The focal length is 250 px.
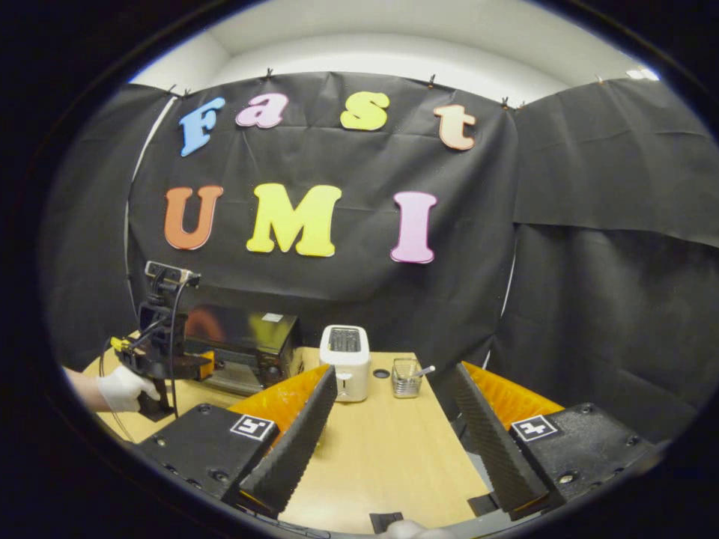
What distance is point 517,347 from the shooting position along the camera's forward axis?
75.8 cm

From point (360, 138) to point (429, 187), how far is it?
0.357 meters

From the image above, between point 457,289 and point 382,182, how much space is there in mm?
566

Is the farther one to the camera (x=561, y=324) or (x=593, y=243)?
(x=561, y=324)

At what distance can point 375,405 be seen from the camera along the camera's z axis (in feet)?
1.754

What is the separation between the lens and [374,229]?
0.871 meters

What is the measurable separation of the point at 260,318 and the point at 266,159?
2.257 feet

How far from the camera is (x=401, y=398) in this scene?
56.2cm

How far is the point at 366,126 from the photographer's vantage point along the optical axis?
812 millimetres

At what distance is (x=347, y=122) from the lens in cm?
80.6

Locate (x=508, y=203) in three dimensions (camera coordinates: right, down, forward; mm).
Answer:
(633, -332, 860)

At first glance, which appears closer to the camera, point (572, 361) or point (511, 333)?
point (572, 361)

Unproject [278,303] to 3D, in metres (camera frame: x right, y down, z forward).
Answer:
(-0.318, 0.146, 0.887)

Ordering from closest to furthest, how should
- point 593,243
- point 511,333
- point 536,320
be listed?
point 593,243 → point 536,320 → point 511,333

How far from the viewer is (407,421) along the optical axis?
18.38 inches

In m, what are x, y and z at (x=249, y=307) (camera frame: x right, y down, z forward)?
(-0.440, 0.165, 0.874)

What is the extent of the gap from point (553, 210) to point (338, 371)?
2.943 feet

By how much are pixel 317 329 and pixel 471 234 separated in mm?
752

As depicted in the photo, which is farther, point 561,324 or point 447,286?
point 447,286

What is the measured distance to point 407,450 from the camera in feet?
1.208

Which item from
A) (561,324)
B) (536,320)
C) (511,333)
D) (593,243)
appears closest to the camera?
(593,243)

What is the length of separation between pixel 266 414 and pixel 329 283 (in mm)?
807

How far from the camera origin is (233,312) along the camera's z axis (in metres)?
0.637
